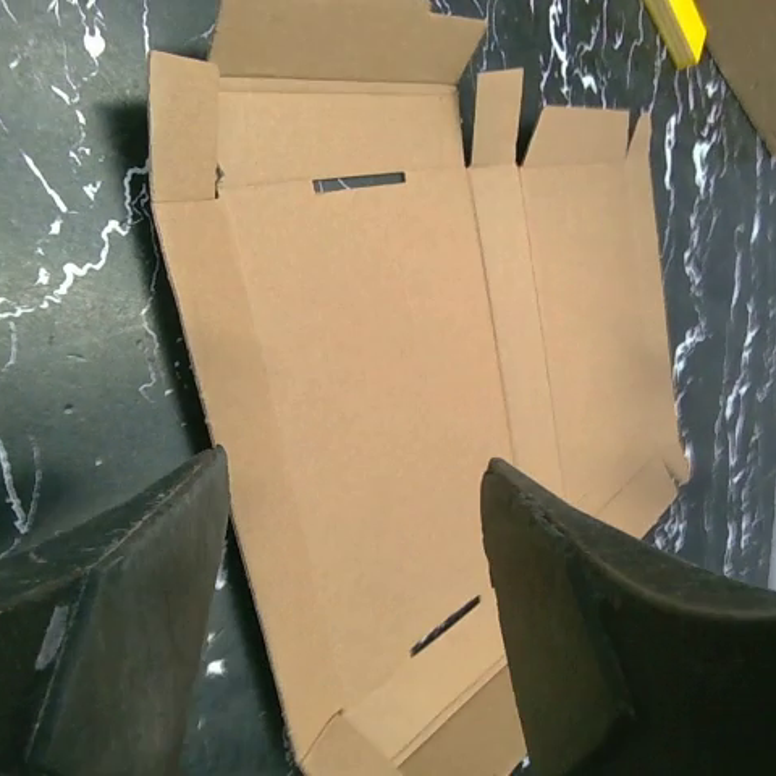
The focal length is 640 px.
Could a small leftward step, from the camera's view, help line the gripper up with the yellow block at pixel [684, 25]? Answer: no
One person says the narrow slit at pixel [464, 610] is left of the yellow block at pixel [684, 25] in the camera view; another says right. Which word did the correct person use: right or left? Answer: left
Quick one, camera's view: which side of the narrow slit at pixel [464, 610] is closer to the gripper, left or right? Answer: left
